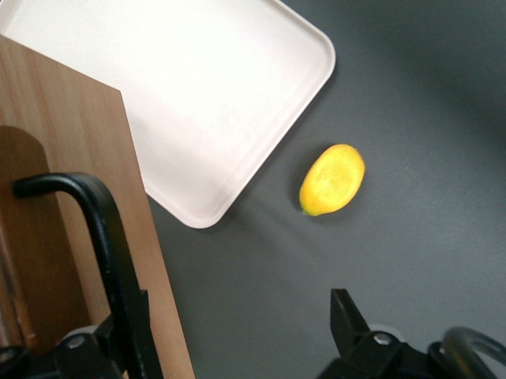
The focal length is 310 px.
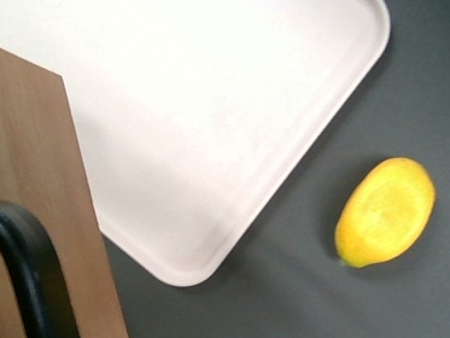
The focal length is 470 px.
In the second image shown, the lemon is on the right.
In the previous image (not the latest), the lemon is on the right.
